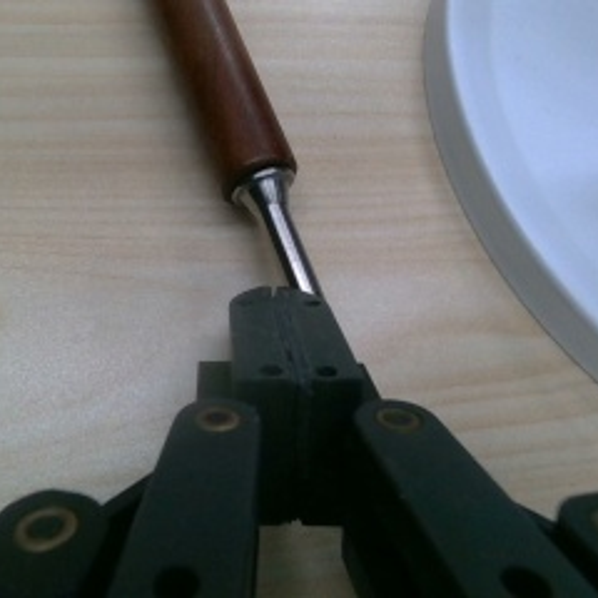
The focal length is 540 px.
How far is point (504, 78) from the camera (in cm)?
13.2
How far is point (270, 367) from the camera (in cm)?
7.6
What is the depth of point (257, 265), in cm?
12.3
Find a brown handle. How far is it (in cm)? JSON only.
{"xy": [242, 128], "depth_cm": 11.3}
